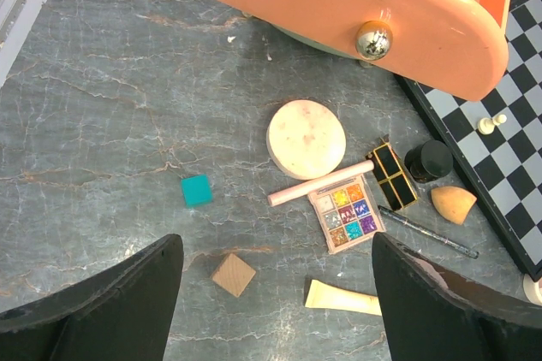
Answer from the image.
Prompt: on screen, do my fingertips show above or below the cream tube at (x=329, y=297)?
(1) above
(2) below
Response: 1

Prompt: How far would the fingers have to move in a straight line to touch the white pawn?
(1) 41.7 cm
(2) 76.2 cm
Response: 1

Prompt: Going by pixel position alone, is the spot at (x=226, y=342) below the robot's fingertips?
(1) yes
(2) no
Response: 1

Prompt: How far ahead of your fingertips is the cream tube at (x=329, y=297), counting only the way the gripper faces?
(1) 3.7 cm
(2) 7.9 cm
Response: 2

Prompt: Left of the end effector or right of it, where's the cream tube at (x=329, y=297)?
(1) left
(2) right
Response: 2

